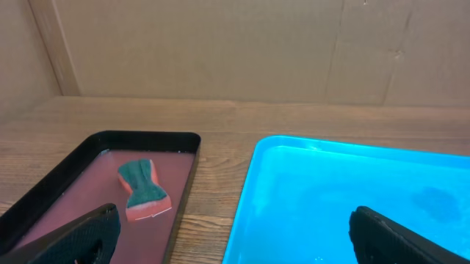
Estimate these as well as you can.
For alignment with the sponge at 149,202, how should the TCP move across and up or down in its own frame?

Shift 102 mm left and 124 mm down.

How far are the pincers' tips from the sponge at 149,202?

216 mm, roughly.

